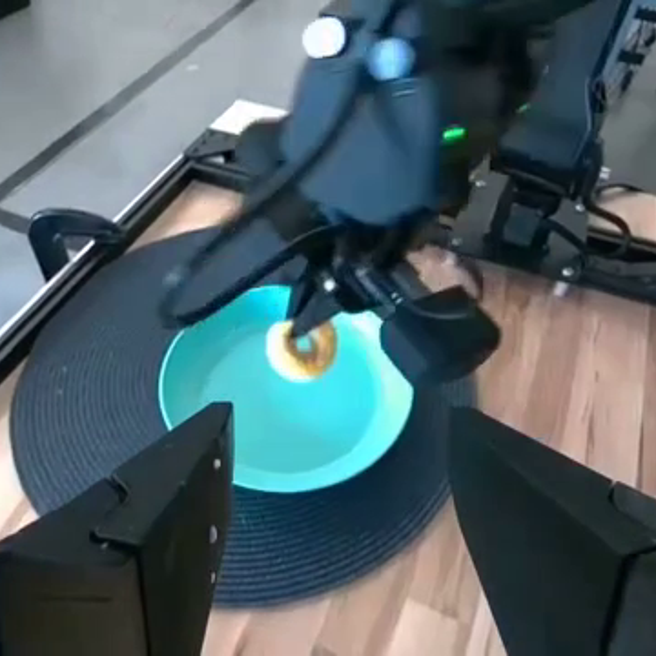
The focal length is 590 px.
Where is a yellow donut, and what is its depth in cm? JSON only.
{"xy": [299, 363], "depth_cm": 40.7}
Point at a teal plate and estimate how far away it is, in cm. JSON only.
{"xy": [319, 427], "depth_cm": 47.2}
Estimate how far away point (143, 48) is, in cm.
315.4
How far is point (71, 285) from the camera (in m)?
0.577
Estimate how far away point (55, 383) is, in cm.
50.6
